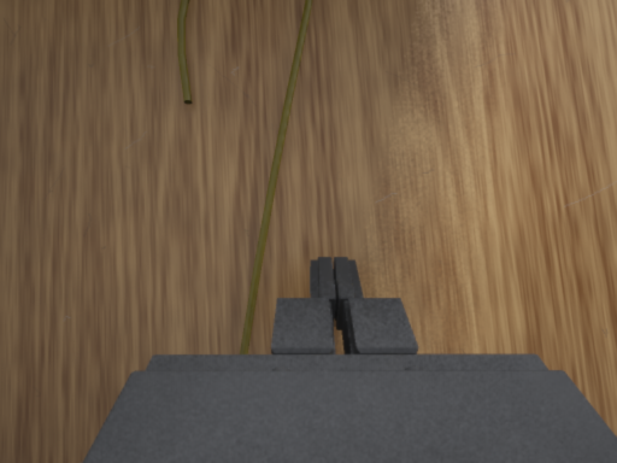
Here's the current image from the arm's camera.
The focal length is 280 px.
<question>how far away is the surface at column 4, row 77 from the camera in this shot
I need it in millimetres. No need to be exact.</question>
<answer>173mm</answer>
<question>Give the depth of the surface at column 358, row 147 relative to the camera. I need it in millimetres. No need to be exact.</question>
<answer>166mm</answer>
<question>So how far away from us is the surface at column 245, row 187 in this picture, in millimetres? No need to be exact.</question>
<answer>166mm</answer>
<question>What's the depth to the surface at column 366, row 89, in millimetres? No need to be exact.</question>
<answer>169mm</answer>
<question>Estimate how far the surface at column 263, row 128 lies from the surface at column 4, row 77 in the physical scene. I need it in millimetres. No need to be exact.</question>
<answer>166mm</answer>
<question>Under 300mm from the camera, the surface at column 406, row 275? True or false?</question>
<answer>True</answer>
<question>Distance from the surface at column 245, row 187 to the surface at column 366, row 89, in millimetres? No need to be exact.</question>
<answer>95mm</answer>
